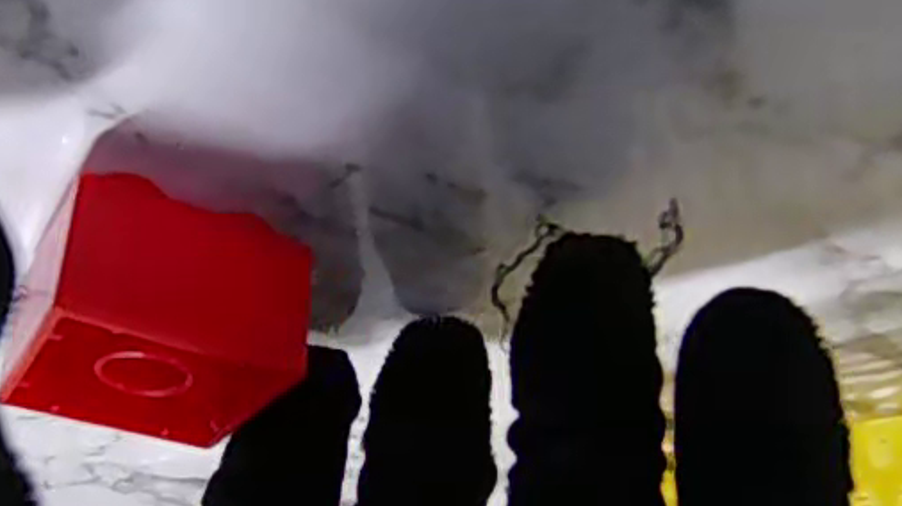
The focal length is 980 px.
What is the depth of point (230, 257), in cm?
12.4
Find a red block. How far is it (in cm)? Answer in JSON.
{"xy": [166, 291], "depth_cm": 11.8}
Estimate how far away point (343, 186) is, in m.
0.12
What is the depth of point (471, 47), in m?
0.10
